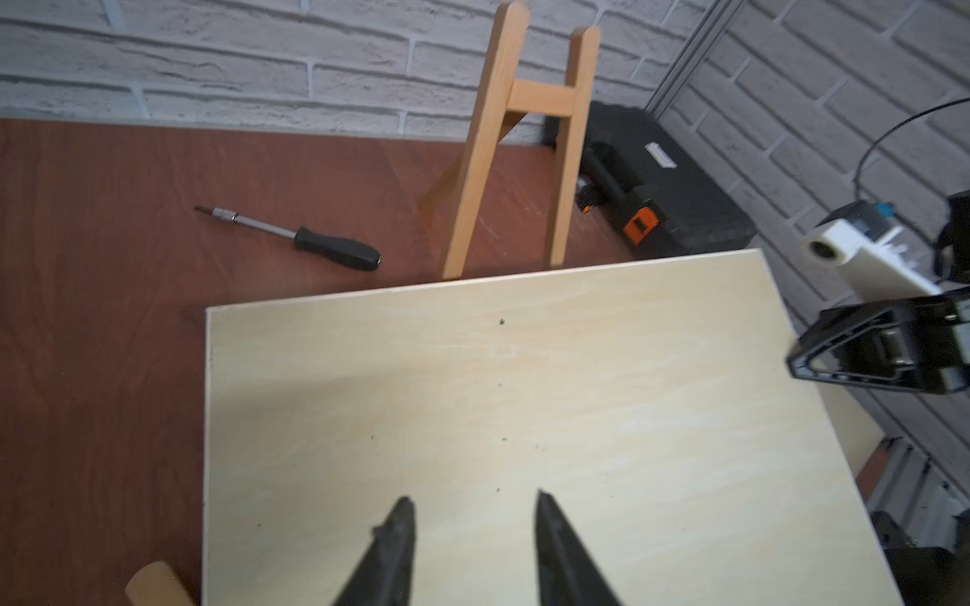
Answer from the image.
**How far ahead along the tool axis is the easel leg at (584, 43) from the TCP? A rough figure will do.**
About 24 cm.

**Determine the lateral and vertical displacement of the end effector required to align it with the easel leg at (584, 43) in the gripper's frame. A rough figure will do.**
Right: 8 cm, up: 14 cm.

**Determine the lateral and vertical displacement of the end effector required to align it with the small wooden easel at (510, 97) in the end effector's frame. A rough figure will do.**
Right: 2 cm, up: 11 cm.

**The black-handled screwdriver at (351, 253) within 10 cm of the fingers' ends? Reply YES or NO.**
NO.

